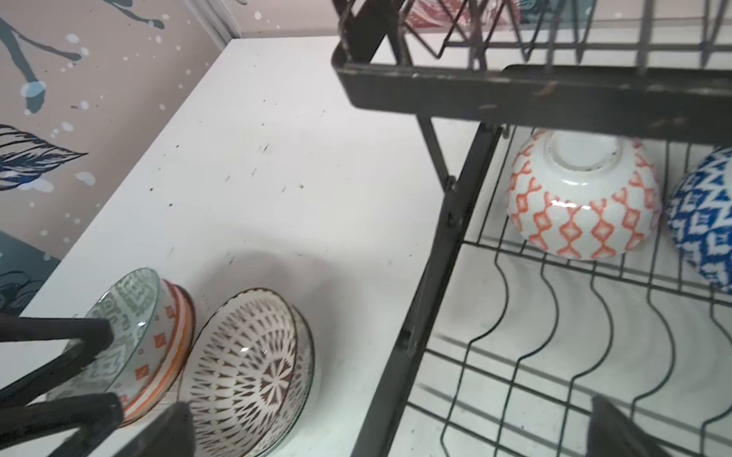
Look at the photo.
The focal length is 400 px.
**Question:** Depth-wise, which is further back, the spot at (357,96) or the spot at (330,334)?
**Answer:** The spot at (330,334) is the farther one.

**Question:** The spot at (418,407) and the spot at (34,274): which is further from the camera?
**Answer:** It's the spot at (34,274).

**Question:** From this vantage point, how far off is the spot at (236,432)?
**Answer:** Somewhere near 0.329 metres.

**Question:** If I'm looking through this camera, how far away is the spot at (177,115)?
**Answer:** Its depth is about 0.666 metres.

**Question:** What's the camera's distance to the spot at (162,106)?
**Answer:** It's roughly 0.717 metres from the lens.

